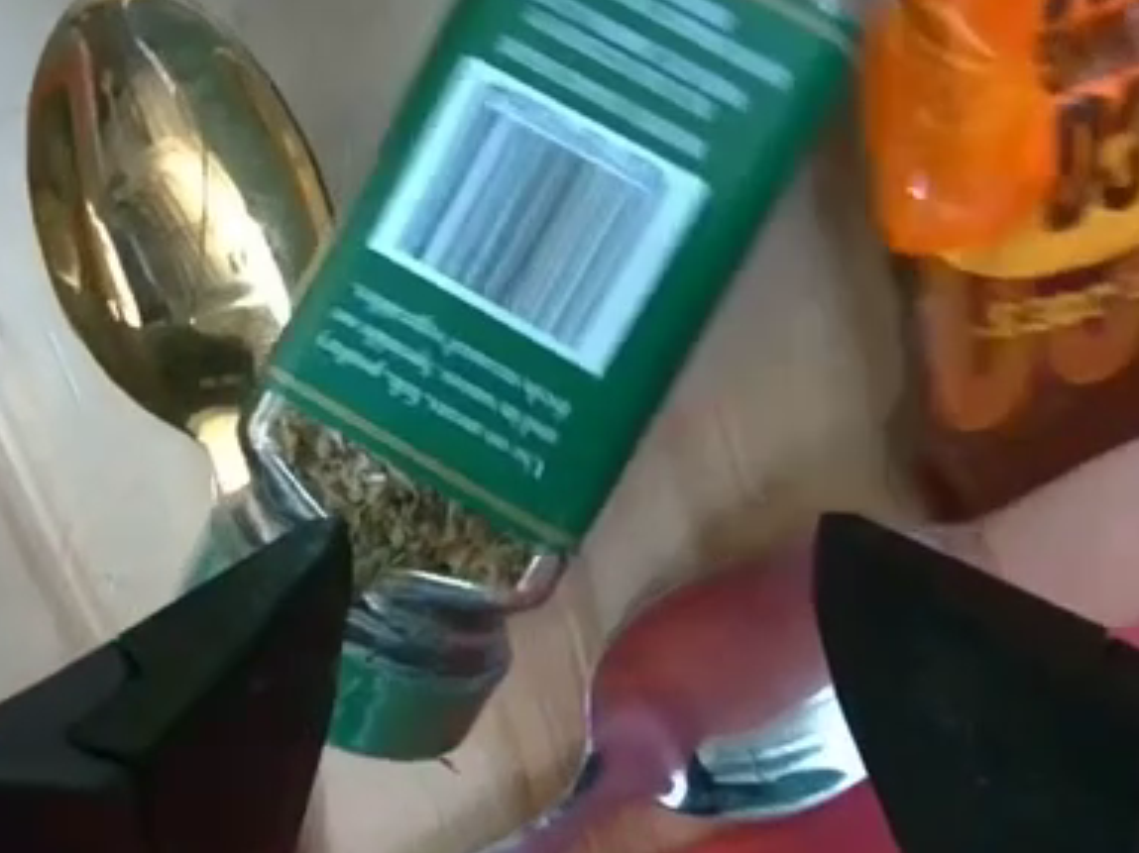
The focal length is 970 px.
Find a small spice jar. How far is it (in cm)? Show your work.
Pixel: (626, 96)
Edges: (354, 205), (670, 376)
Apparent span = √((670 - 354)² + (376 - 205)²) = 359 px
Actual span ≈ 3.8 cm
Depth = focal length × actual span / apparent span = 970 × 3.8 / 359 = 10.3 cm
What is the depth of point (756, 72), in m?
0.099
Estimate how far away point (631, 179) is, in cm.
10.0
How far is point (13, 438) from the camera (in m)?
0.149
